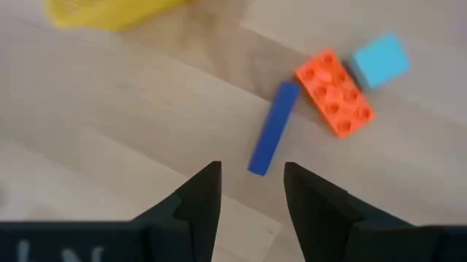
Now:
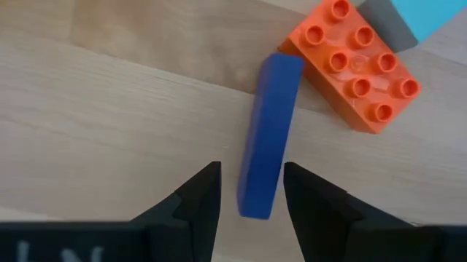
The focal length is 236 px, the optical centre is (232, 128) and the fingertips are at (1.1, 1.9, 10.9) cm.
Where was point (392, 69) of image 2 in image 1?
[355, 100]
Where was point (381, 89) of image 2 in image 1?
[347, 112]
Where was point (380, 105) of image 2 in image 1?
[344, 121]
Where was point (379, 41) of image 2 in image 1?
[350, 82]
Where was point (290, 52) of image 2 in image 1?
[297, 81]
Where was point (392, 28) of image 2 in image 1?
[358, 76]
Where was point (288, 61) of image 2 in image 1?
[290, 87]
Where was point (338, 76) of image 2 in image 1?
[321, 100]
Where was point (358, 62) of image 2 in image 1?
[335, 94]
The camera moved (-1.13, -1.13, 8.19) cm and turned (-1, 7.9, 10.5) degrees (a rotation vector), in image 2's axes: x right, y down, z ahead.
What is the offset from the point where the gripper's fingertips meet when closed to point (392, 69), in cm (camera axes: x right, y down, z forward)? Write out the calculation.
In image 1: (355, 100)
Lens distortion: small
Corrected for the turn = (355, 100) rotated by (1, -7.9, -10.5) degrees = (310, 80)
Disparity in x = 310 − 392 = -82 px
Pixels from centre = 310 − 232 = 78 px
Depth = (focal length × move right − pixels from centre × move ahead) / disparity = (236 × (-1.13) − 78 × 8.19) / (-82) = (-266.68 − 638.82) / (-82) = -905.5 / (-82) = 11.0 cm
Right of the camera ≈ 7.6 cm
Down from the camera ≈ -2.8 cm
From the fingertips = (right, down, depth) − fingertips = (7.6, -2.8, 11.0) − (1.1, 1.9, 10.9) = (6.5, -4.7, 0.1) cm
Would the fingertips close on that exact spot? no
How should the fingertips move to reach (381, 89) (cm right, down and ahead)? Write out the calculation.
In image 1: (347, 112)
Lens distortion: small
Corrected for the turn = (347, 112) rotated by (1, -7.9, -10.5) degrees = (305, 92)
Disparity in x = 305 − 381 = -76 px
Pixels from centre = 305 − 232 = 73 px
Depth = (focal length × move right − pixels from centre × move ahead) / disparity = (236 × (-1.13) − 73 × 8.19) / (-76) = (-266.68 − 597.87) / (-76) = -864.55 / (-76) = 11.4 cm
Right of the camera = (x − centre x) × depth / focal length = (381 − 232) × 11.4 / 236 = 7.2 cm
Down from the camera = (y − centre y) × depth / focal length = (89 − 128) × 11.4 / 236 = -1.9 cm
From the fingertips = (right, down, depth) − fingertips = (7.2, -1.9, 11.4) − (1.1, 1.9, 10.9) = (6.1, -3.8, 0.5) cm
Would the fingertips close on that exact spot? no
